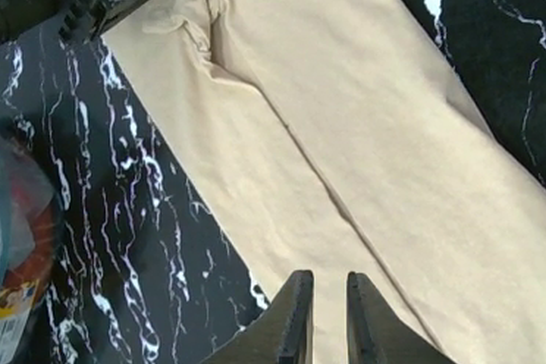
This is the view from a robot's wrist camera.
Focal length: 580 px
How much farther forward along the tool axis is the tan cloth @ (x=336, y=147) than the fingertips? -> 20.5 cm
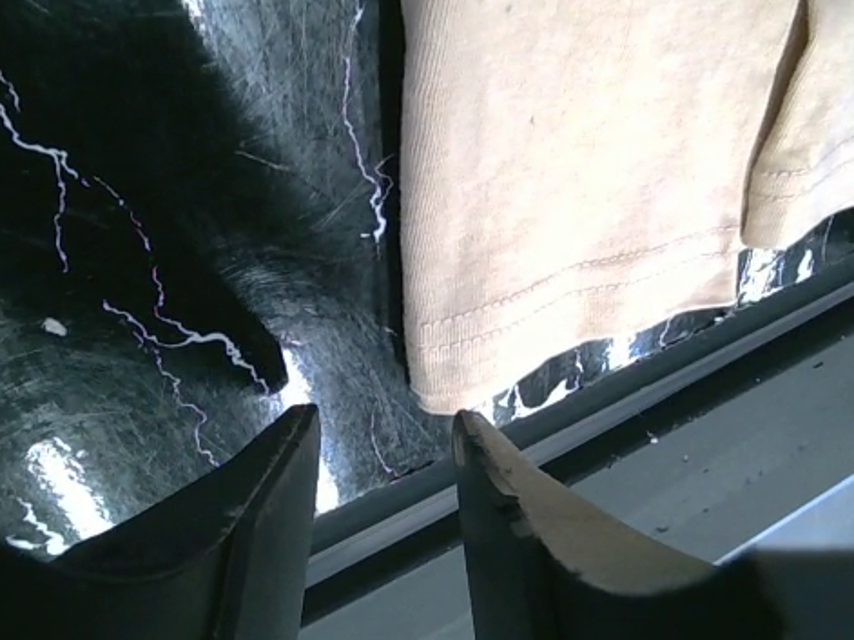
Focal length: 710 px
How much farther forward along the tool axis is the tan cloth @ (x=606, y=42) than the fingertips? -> 5.1 cm
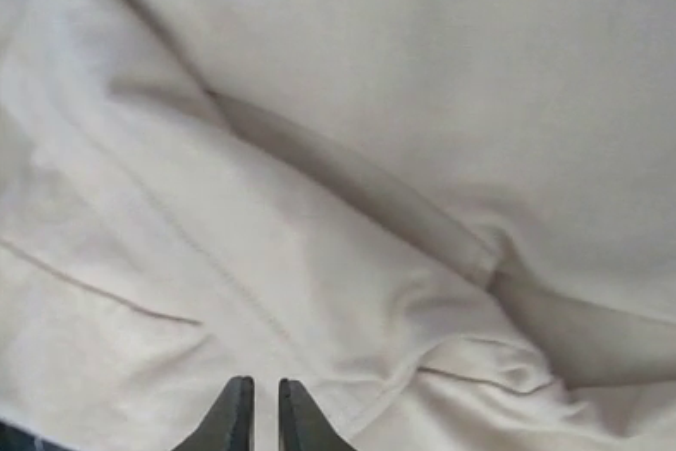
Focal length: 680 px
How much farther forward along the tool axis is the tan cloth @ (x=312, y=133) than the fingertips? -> 8.0 cm
